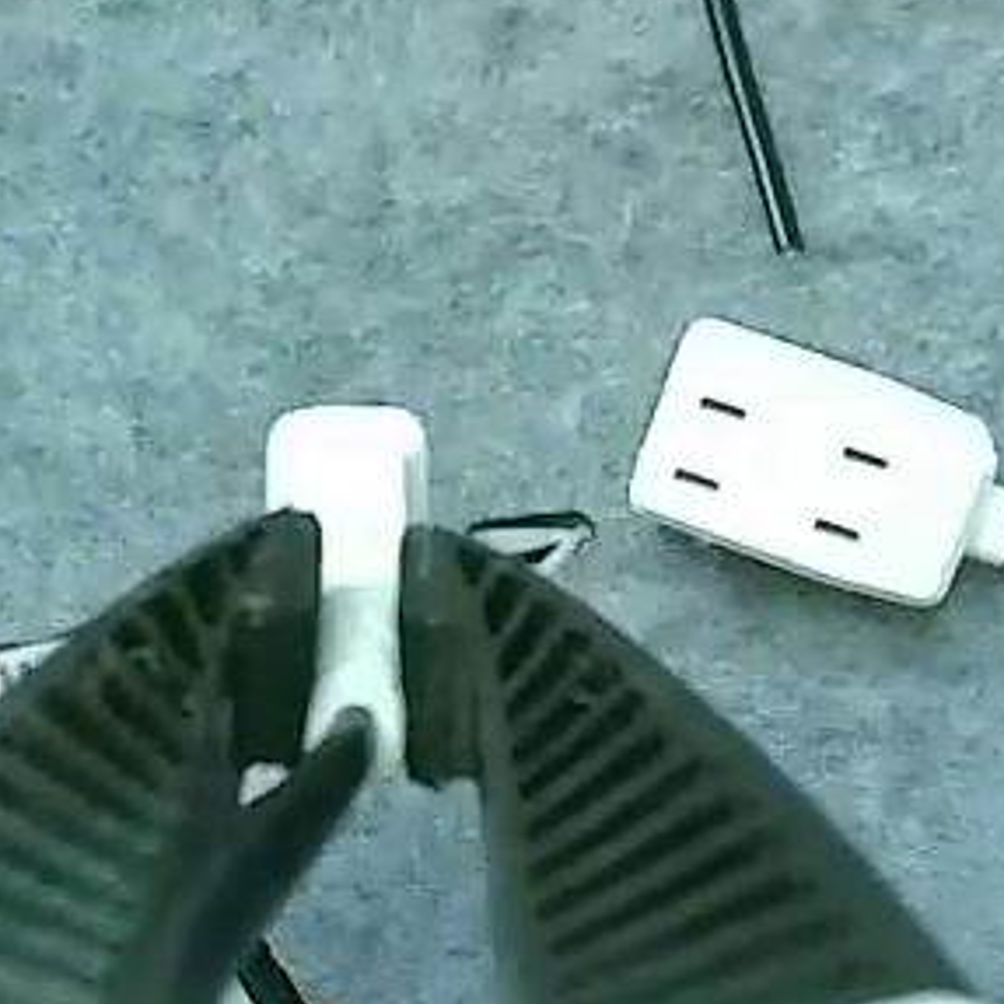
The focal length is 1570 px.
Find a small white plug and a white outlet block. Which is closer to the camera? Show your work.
Small white plug: pixel (348, 467), depth ≈ 15.3 cm
White outlet block: pixel (820, 467), depth ≈ 22.9 cm
Compare the depths: 15.3 < 22.9
Answer: small white plug
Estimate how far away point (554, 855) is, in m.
0.093
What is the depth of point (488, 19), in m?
0.250
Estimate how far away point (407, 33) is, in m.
0.253
